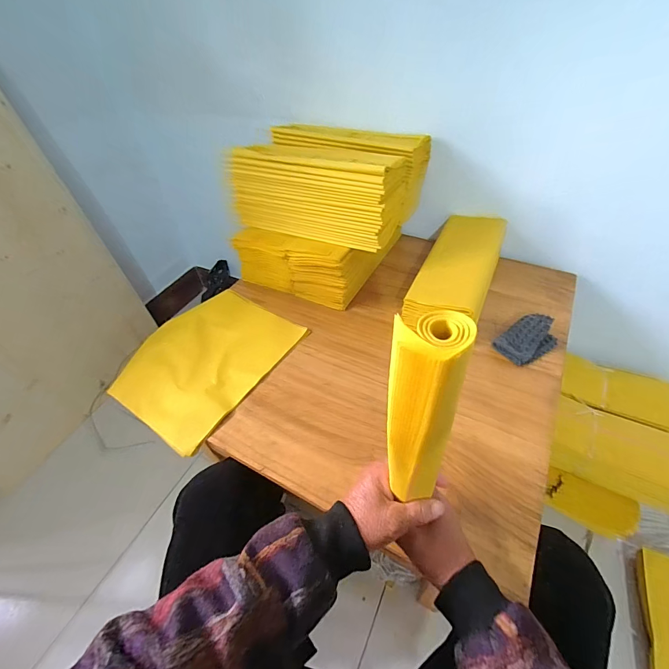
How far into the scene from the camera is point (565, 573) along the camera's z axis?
0.41m

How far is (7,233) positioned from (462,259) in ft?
3.40

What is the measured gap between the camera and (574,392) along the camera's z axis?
0.79 m

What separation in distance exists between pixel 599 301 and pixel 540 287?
38.4 centimetres

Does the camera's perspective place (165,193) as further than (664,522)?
Yes

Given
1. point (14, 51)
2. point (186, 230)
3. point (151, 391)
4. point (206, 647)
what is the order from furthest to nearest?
point (186, 230) → point (14, 51) → point (151, 391) → point (206, 647)

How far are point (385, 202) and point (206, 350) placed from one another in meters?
0.41

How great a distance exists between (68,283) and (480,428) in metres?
1.06

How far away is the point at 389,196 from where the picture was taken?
0.60 m

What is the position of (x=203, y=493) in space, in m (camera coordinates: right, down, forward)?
(-0.185, 0.225, 0.488)

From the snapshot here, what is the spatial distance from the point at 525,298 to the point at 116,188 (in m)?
1.19

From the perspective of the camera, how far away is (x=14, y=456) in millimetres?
897

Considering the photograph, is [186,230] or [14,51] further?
[186,230]

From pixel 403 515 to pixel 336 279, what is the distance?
0.44 metres

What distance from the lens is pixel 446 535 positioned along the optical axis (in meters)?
0.35

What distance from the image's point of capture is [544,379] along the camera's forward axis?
1.833 ft

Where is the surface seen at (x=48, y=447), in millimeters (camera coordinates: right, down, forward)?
(-790, 311, 955)

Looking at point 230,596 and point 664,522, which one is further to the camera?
point 664,522

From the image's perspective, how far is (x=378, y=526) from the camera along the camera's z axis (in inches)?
12.31

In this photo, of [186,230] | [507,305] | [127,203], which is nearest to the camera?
[507,305]

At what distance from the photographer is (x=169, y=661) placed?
238 millimetres

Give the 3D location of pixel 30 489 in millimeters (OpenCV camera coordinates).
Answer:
(-801, 408, 911)

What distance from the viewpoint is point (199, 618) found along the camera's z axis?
0.27 meters
